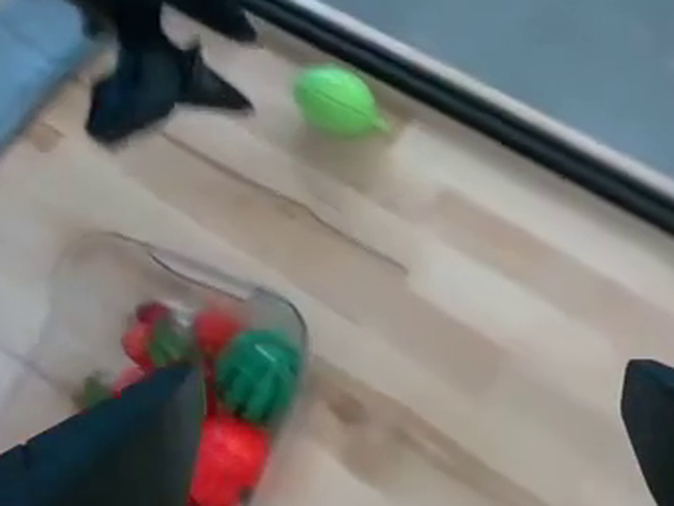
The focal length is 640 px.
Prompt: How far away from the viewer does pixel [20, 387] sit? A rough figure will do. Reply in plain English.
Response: Close to 492 millimeters.

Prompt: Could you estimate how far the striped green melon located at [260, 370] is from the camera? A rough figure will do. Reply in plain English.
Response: It's 425 millimeters away.

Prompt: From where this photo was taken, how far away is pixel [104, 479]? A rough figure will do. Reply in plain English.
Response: Roughly 72 millimeters.

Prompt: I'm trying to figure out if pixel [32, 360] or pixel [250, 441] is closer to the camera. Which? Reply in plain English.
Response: Pixel [250, 441], I think.

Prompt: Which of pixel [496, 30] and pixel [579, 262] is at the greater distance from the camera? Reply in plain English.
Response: That would be pixel [496, 30].

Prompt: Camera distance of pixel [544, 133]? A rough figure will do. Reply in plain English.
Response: I'd estimate 499 millimeters.

